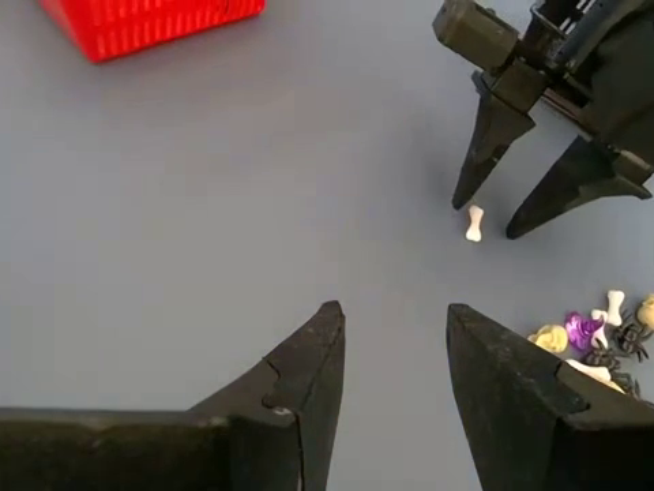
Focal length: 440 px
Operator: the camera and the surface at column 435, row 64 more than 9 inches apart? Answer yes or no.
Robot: Yes.
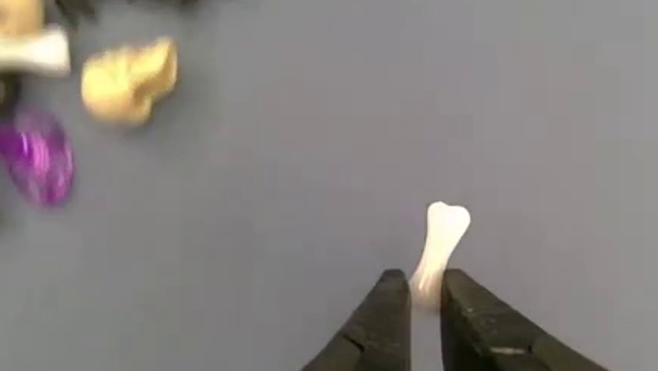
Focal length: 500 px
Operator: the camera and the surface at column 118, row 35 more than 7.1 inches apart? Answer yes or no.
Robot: No.
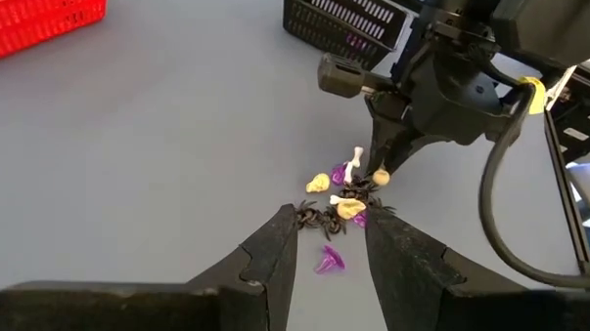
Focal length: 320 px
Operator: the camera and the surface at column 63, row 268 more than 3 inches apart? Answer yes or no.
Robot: Yes.
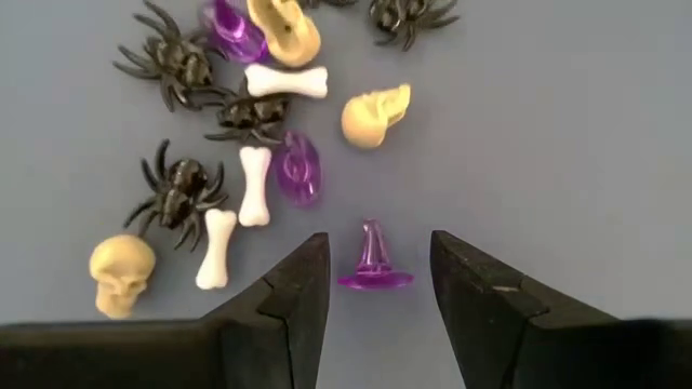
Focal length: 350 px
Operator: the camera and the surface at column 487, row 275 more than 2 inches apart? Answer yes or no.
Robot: Yes.
